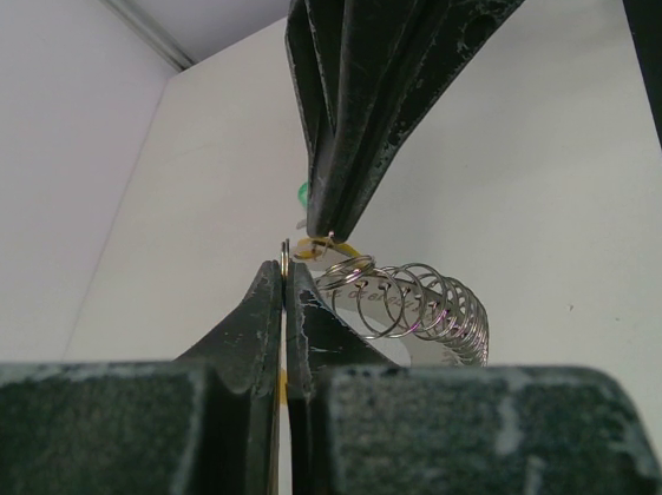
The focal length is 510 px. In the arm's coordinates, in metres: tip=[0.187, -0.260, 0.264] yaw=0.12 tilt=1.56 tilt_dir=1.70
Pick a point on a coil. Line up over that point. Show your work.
Coil: pixel (432, 310)
Going straight down, the gripper lands at: (537, 451)
Error right in the picture ≈ 0.022 m, ignoring height (the point only appears left of the landing spot because of the viewpoint)
Error up in the picture ≈ 0.005 m
Picture right, in the arm's axes = (cos(yaw), sin(yaw)) = (cos(0.12), sin(0.12)) = (0.993, 0.120)
Picture up, in the arm's axes = (-sin(yaw), cos(yaw)) = (-0.120, 0.993)
Move = error right · picture right + error up · picture up = 0.022 · (0.993, 0.120) + 0.005 · (-0.120, 0.993) = (0.021, 0.008) m
Goal = tip + move = (0.187, -0.260) + (0.021, 0.008) = (0.208, -0.252) m
Length of the move = √(0.021² + 0.008²) = 0.022 m
Lined up before moving (within 0.02 m)? 0.022 ≥ 0.02, so no
